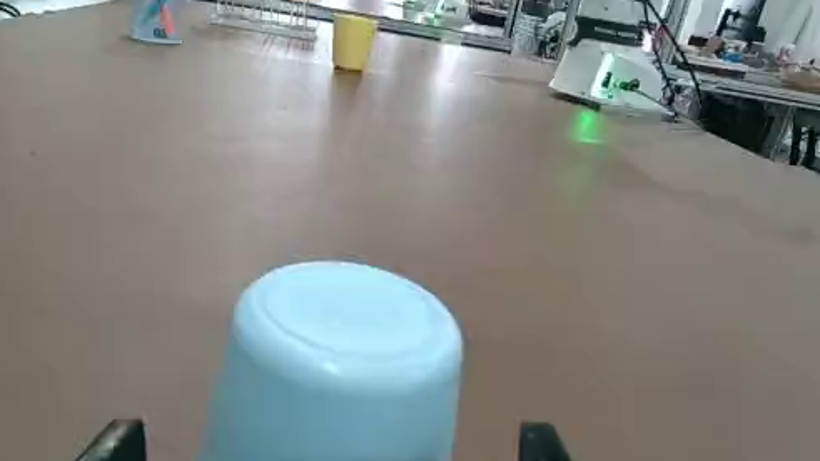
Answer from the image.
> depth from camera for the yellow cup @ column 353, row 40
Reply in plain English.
The camera is 106.7 cm from the yellow cup @ column 353, row 40.
